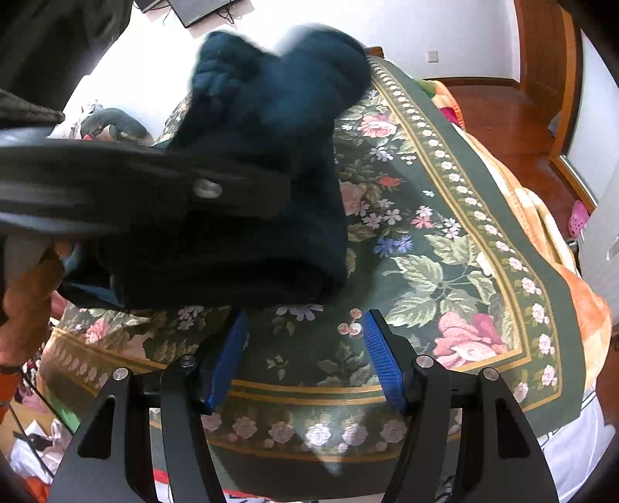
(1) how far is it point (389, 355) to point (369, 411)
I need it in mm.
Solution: Straight line: 37 millimetres.
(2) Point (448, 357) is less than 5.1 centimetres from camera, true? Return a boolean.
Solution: False
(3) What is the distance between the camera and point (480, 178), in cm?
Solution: Looks like 17.1 centimetres.
